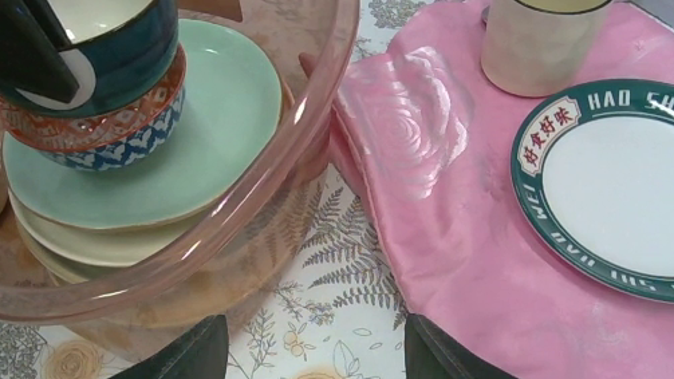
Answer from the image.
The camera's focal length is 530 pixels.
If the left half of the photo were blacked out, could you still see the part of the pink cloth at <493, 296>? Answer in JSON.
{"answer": "yes"}
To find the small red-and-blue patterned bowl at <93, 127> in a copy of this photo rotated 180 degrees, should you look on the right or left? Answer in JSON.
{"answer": "right"}
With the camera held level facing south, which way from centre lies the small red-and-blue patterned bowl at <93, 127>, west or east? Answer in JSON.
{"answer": "east"}
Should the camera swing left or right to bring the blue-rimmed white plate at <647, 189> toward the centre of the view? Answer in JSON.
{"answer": "right"}
